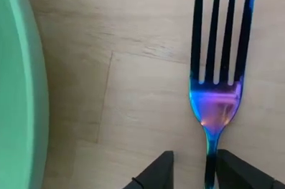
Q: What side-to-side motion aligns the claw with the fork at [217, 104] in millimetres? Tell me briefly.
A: 9 mm to the right or so.
